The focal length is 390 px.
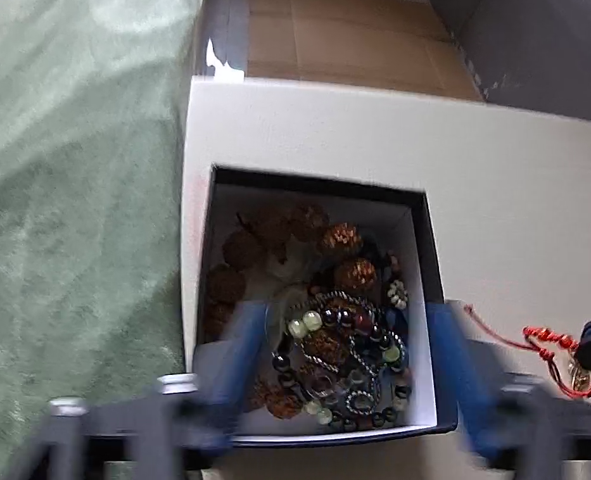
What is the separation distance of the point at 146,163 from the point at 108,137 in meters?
0.034

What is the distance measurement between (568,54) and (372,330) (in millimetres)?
902

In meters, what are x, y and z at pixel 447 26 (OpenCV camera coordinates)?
(0.511, -0.737, 1.130)

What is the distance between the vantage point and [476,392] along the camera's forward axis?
74mm

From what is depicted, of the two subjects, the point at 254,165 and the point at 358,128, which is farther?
the point at 358,128

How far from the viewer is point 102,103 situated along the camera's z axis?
0.237 m

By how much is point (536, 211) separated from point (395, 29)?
1037 millimetres

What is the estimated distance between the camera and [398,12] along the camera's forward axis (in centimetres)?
112.2

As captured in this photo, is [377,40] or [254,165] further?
[377,40]

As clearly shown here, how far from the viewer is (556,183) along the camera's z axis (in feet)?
0.947

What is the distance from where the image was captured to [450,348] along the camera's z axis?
3.74 inches

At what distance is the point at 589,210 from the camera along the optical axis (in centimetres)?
28.2

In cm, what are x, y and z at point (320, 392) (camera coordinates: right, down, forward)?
(1.0, 6.7, 16.2)

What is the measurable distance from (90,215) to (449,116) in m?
0.277

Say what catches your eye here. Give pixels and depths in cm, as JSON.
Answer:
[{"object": "white table", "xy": [346, 128], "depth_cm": 26.7}, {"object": "dark box", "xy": [430, 248], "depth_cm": 17.2}]

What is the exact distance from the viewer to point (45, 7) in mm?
272

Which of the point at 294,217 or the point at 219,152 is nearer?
the point at 294,217

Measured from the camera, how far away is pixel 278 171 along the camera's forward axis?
170 mm
